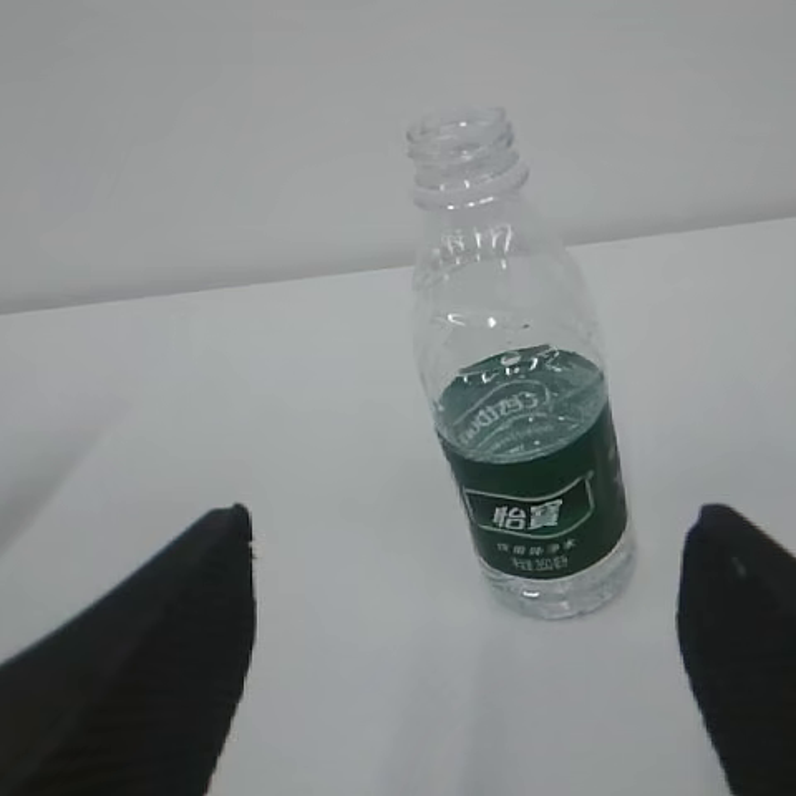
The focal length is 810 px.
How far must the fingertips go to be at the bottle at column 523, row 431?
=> 12.5 centimeters.
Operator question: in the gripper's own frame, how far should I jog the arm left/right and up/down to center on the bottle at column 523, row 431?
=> Right 2.1 centimeters, down 4.5 centimeters.
